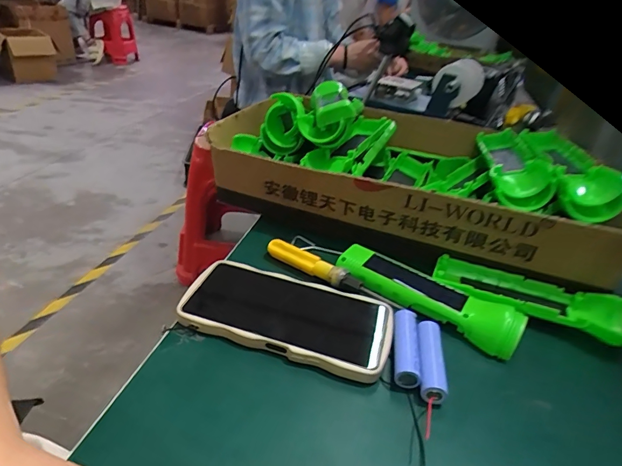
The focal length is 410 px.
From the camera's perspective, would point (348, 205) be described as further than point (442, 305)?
Yes

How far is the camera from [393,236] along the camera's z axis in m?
0.43

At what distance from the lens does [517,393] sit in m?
0.31

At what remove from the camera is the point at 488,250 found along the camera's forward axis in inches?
15.56

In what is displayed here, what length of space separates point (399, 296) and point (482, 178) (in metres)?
0.18

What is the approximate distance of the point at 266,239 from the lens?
45.7 cm

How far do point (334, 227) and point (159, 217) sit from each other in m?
1.60

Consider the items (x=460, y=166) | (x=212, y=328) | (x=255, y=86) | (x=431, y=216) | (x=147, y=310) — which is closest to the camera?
(x=212, y=328)

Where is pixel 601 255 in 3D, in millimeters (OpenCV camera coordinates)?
(244, 19, 359)

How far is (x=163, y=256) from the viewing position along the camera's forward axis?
1.57 meters

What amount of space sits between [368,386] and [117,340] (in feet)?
3.63

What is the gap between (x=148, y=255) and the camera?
159.5cm

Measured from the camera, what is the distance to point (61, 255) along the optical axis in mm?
1532

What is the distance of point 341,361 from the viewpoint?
0.982 ft

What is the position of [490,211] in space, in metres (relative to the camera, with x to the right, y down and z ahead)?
(0.158, -0.019, 0.370)

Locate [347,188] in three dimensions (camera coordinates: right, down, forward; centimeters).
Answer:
(3.6, -4.4, 41.1)

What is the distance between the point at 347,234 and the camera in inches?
17.63

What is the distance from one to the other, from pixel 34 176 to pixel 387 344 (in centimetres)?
208.4

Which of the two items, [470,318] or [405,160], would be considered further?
[405,160]

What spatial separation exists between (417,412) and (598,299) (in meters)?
0.21

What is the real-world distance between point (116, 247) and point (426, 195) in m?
1.55

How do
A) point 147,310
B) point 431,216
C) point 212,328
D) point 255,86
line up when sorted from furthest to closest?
point 147,310
point 255,86
point 431,216
point 212,328

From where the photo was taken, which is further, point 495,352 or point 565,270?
point 565,270
